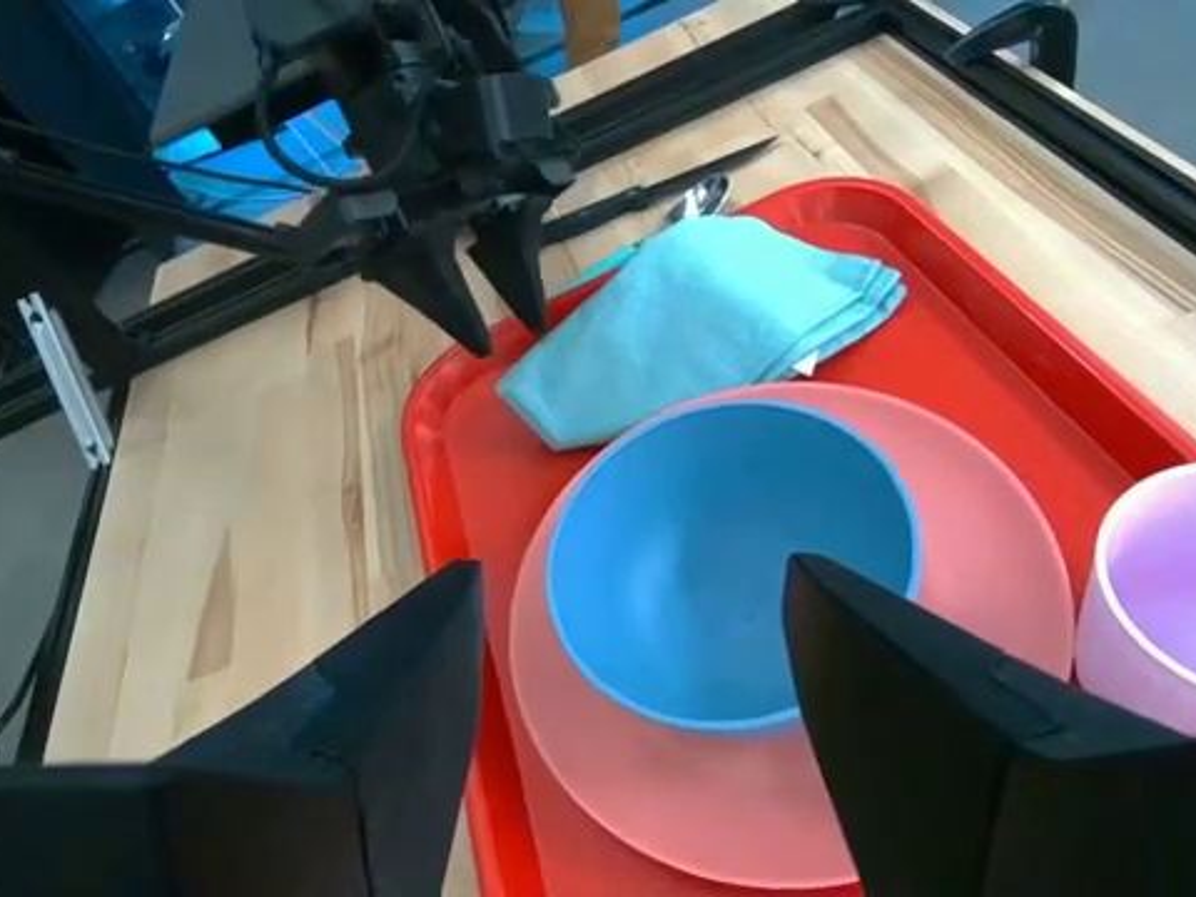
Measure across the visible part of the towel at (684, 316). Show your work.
Actual size ≈ 22.7 cm
Edges: (498, 383), (852, 257)
Size in the image = √((852 - 498)² + (383 - 257)²) = 376 px
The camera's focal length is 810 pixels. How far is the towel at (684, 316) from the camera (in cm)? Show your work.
Distance from the camera = focal length · actual size / size in the image = 810 · 22.7 / 376 = 48.9 cm
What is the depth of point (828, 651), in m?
0.090
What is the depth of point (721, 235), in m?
0.481
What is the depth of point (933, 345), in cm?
44.3
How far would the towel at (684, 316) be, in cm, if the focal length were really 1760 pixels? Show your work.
Distance from the camera = focal length · actual size / size in the image = 1760 · 22.7 / 376 = 106.3 cm
